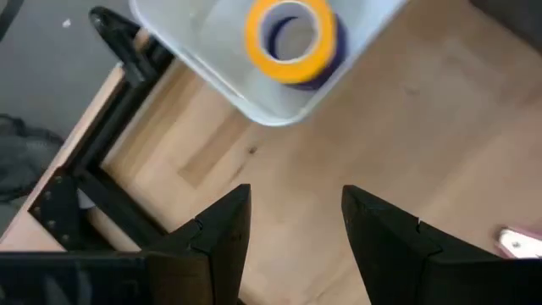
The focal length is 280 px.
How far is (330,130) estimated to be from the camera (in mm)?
236

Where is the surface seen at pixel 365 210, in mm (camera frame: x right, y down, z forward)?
(28, 17, 83)

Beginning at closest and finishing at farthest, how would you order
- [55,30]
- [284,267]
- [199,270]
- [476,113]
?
[199,270] → [476,113] → [284,267] → [55,30]

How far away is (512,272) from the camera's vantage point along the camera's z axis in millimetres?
38

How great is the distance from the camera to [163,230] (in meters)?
0.27

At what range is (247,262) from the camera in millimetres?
258

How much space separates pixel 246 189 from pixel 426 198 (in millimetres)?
186

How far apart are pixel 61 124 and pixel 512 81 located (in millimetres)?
1605

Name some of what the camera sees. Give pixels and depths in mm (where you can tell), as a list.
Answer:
- white tray (253,93)
- yellow tape roll (290,38): 196 mm

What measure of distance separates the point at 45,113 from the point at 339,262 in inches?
62.47

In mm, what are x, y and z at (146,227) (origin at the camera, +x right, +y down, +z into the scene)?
(-119, 68, 259)

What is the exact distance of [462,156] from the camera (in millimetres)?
219

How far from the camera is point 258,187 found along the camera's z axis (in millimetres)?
251

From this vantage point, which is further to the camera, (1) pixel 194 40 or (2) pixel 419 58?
(2) pixel 419 58

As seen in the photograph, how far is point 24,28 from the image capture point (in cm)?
129.6

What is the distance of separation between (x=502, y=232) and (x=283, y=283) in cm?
18.6

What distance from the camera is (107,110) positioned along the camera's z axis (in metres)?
0.26

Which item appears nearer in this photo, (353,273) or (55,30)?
(353,273)
